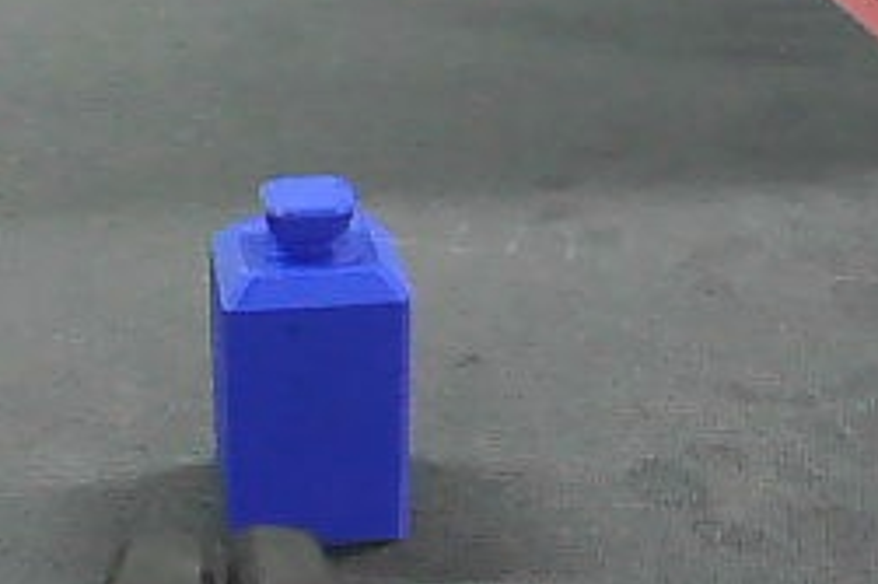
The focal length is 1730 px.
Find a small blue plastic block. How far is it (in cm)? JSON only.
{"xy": [309, 278], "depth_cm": 42.1}
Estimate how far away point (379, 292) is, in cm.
41.9
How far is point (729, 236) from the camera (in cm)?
62.1
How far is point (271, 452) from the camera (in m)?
0.43
